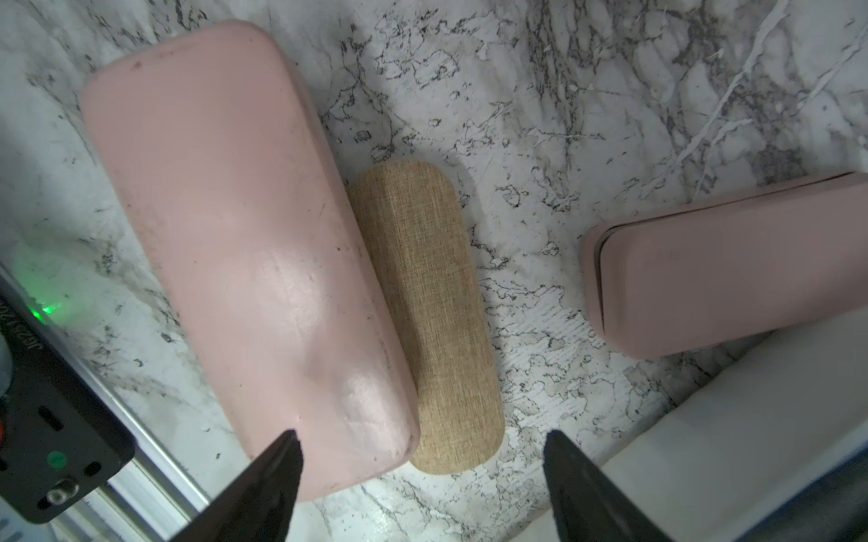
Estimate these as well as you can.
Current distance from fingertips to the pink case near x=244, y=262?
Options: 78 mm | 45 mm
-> 78 mm
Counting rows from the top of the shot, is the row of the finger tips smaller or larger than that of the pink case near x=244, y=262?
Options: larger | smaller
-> larger
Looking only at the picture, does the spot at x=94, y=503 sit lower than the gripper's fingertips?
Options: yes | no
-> yes
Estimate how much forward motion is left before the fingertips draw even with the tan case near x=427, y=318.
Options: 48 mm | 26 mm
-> 48 mm
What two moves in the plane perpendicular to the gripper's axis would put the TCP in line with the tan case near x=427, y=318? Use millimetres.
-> right 0 mm, up 8 mm
